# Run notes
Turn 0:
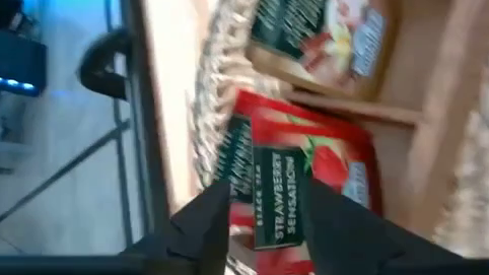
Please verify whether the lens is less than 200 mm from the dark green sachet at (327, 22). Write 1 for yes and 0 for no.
1
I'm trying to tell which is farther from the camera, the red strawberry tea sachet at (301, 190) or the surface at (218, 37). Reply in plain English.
The surface at (218, 37), by depth.
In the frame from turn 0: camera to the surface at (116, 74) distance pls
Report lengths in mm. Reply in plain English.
382 mm.
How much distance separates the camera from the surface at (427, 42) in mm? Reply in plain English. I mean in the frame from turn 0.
It's roughly 165 mm from the lens.
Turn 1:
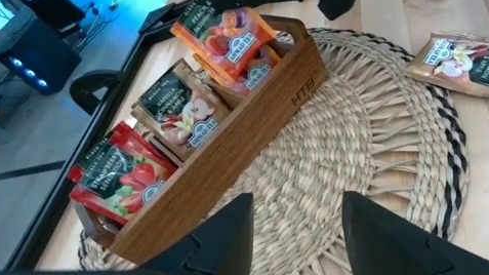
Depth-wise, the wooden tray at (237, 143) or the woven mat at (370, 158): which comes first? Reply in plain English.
The woven mat is closer.
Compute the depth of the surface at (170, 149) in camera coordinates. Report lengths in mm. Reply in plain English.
I'd estimate 311 mm.
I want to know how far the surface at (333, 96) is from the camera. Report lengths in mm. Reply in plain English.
About 305 mm.
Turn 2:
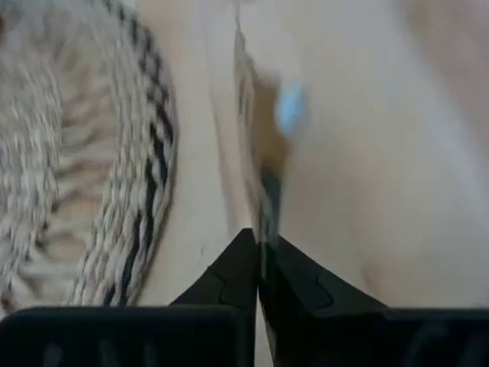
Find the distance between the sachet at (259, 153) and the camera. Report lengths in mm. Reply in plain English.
The camera is 141 mm from the sachet at (259, 153).
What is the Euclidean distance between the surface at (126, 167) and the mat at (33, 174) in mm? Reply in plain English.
It comes to 55 mm.
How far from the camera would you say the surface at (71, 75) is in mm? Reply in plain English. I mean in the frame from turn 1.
That's 3221 mm.
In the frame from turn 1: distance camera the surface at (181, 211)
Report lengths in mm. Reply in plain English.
275 mm or so.
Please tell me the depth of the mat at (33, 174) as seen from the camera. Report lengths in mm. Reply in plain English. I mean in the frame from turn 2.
163 mm, roughly.
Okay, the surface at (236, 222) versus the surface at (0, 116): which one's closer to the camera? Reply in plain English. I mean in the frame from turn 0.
Going with the surface at (236, 222).
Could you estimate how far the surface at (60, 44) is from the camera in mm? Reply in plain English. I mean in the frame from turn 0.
2784 mm.
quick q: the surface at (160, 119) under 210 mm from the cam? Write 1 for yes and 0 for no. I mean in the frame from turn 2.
1
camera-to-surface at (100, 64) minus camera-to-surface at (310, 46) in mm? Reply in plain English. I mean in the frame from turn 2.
27 mm farther.
